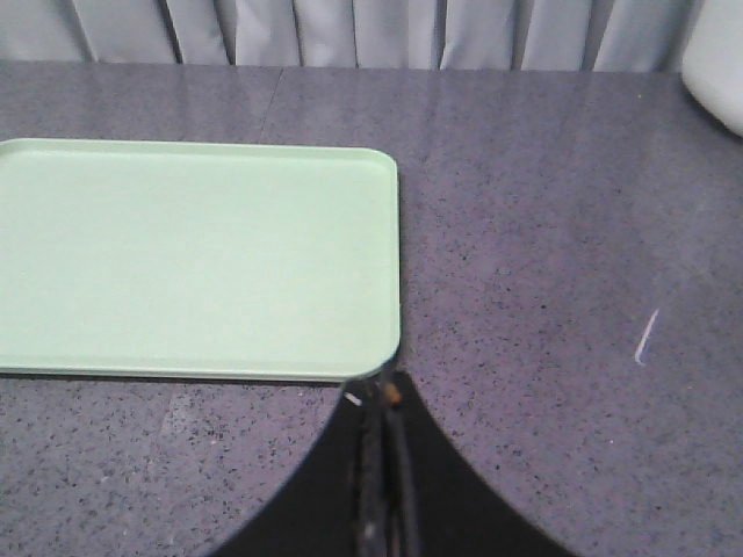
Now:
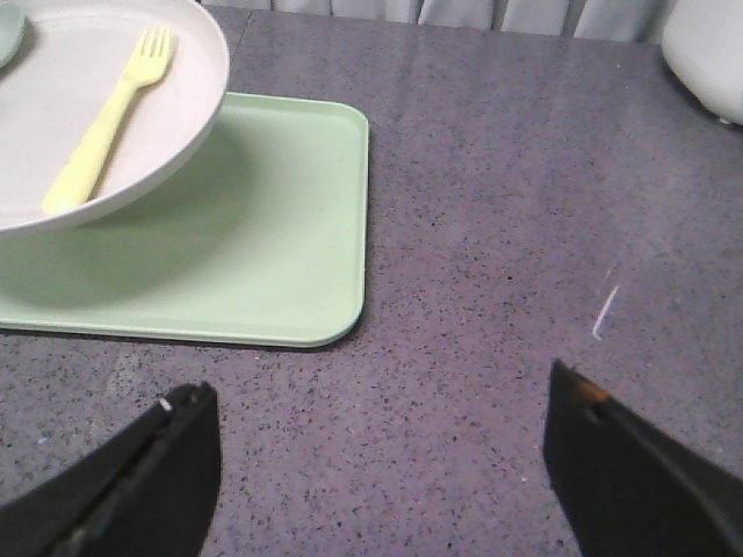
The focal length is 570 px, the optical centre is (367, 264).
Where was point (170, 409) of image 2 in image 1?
on the gripper
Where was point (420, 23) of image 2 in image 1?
[442, 68]
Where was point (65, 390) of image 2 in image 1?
[124, 430]
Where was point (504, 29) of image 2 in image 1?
[524, 68]
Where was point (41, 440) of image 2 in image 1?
[103, 479]
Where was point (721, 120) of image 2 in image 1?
out of view
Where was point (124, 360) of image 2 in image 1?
[177, 400]
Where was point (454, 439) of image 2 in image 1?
[497, 467]
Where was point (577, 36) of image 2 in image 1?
[597, 70]
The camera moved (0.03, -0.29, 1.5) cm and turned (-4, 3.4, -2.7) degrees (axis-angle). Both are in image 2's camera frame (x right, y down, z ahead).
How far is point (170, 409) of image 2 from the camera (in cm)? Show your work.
In image 1: it moves with the camera, so can't triangulate
Estimated depth ≈ 9.9 cm
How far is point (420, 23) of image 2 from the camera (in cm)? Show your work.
In image 1: (442, 68)
Lens distortion: small
With the camera's turn undone = (442, 68) rotated by (4, -3.4, 2.7) degrees = (420, 27)
Shift in y = 27 − 23 = 4 px, too small to triangulate
Estimated depth ≈ 67.3 cm
